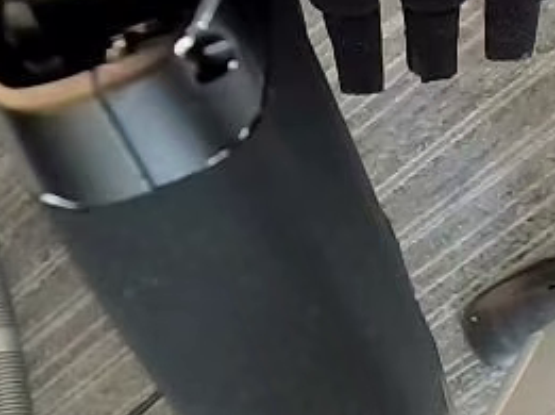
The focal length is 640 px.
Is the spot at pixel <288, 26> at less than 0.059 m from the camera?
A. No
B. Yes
A.
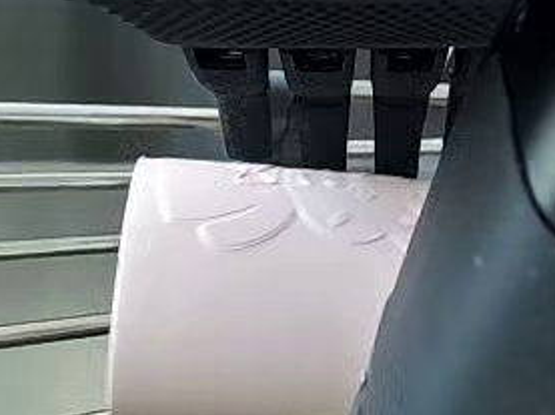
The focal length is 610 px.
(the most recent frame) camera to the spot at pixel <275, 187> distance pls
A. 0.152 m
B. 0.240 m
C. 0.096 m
A.
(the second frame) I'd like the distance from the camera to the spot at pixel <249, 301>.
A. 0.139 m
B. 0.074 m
A.
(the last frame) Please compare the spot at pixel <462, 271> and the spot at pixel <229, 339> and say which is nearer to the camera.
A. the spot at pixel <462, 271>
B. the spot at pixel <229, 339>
A.
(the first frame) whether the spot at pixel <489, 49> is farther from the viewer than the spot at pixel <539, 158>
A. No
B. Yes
A.
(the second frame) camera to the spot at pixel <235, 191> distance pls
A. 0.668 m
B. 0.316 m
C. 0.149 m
C.
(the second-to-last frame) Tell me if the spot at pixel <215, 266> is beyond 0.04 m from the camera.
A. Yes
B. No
A.
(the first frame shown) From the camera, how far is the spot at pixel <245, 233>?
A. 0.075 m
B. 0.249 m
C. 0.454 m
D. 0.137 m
A.
